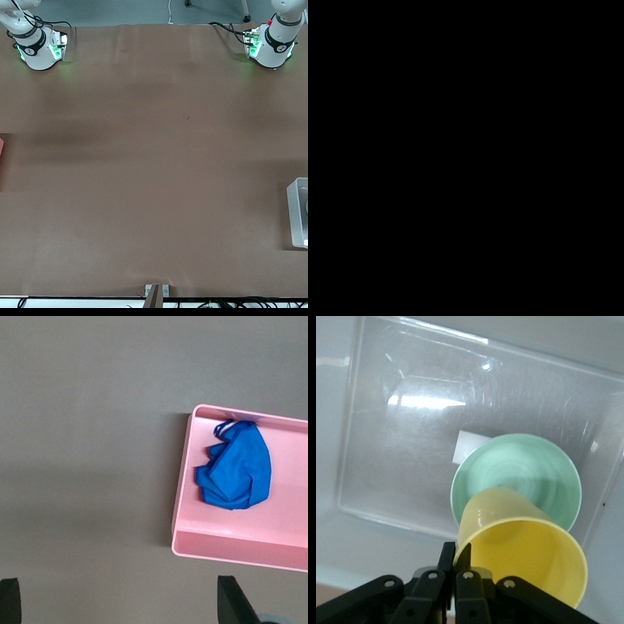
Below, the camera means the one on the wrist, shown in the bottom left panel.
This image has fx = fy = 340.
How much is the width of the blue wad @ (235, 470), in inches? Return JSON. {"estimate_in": 4.8}
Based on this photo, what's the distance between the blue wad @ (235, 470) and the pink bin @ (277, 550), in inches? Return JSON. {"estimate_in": 6.9}
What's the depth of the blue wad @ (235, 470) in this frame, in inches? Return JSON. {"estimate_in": 22.8}
